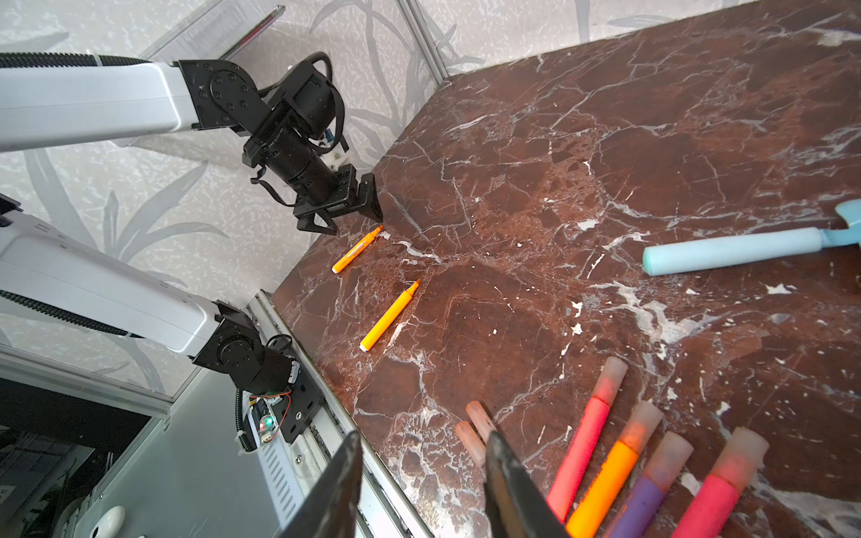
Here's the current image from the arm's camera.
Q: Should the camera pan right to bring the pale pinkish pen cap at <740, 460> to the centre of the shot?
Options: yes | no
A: yes
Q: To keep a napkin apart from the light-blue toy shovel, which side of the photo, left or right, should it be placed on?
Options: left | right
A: left
